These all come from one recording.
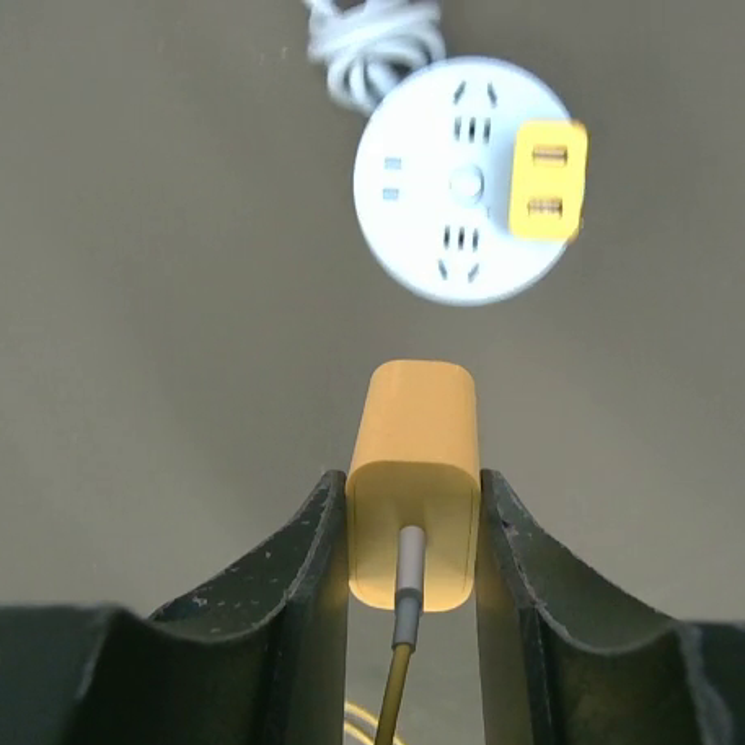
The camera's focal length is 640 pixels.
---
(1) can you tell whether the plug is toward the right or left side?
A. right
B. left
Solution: A. right
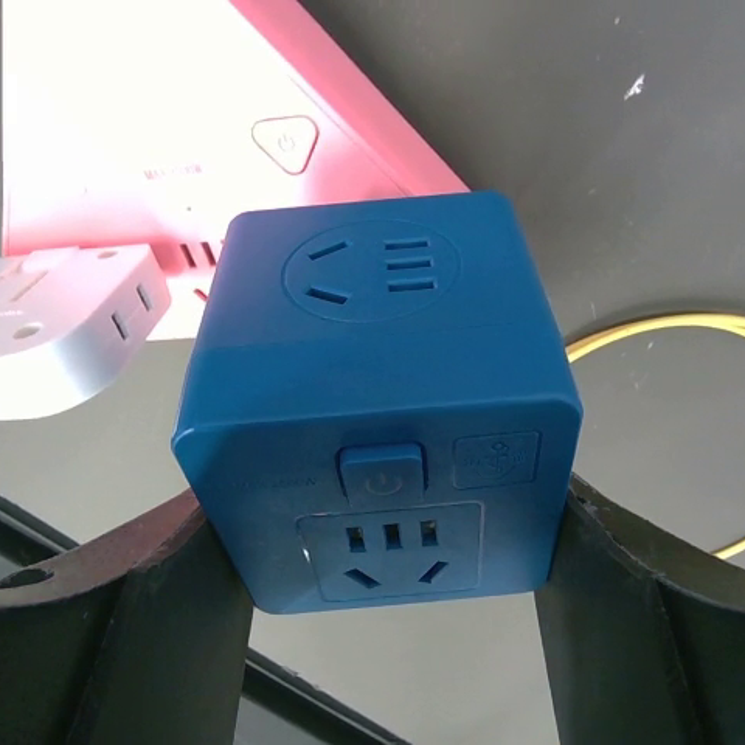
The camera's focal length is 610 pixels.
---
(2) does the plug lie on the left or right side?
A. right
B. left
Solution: B. left
